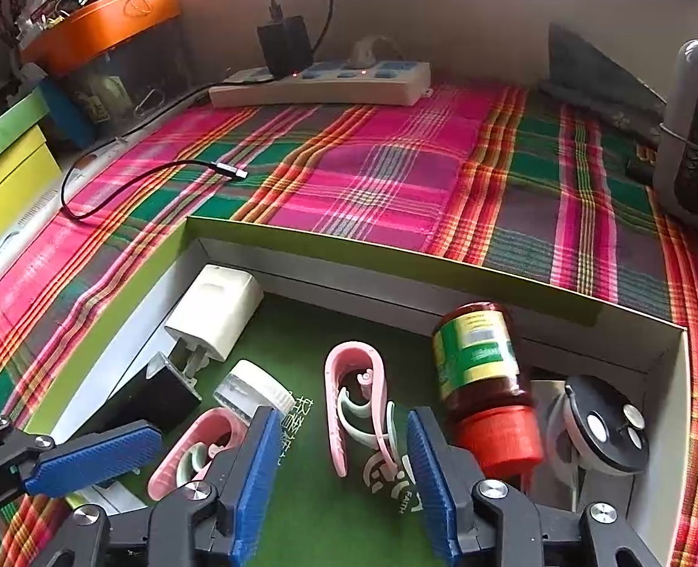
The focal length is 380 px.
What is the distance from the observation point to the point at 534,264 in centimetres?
18.1

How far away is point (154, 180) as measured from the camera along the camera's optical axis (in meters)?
0.31

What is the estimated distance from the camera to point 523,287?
0.13 meters

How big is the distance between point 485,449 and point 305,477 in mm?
67

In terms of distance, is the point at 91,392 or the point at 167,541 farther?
the point at 91,392

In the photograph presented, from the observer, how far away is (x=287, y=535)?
0.11 m

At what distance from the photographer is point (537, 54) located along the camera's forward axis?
1.037ft

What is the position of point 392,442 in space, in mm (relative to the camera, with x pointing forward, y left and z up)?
(117, -15, -52)

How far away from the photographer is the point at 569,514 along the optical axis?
66 millimetres

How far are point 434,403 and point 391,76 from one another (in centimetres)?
30.8

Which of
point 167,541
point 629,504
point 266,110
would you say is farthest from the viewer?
point 266,110

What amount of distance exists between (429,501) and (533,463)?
4.2 centimetres

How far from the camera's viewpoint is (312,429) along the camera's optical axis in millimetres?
139

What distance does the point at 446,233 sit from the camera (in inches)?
8.05

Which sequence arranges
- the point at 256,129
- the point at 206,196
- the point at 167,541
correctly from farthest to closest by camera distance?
the point at 256,129 → the point at 206,196 → the point at 167,541

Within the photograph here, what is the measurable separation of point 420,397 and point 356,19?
436 millimetres

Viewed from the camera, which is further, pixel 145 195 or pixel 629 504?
pixel 145 195

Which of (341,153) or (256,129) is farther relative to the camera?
(256,129)

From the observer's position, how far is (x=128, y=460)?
11.5cm

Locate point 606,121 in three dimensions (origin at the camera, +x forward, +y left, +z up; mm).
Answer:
(285, -249, 165)

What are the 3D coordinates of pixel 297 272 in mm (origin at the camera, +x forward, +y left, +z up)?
(182, 25, 5)

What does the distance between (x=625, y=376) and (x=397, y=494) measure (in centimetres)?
10.5

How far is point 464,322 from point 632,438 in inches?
2.90
